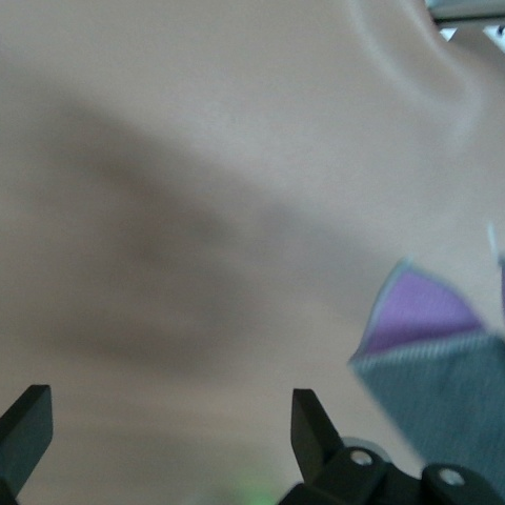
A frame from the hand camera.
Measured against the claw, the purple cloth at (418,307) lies right.
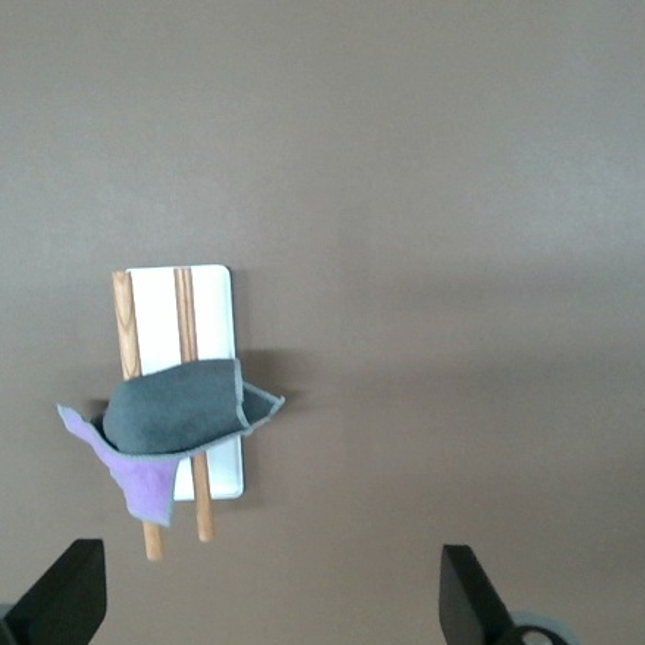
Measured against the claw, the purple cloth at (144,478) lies left.
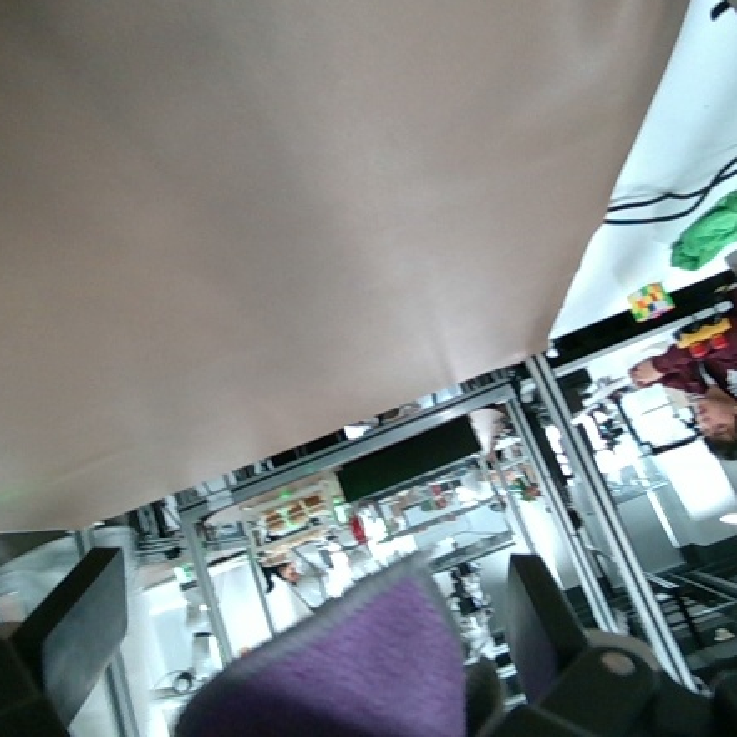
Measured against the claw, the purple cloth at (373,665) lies right.
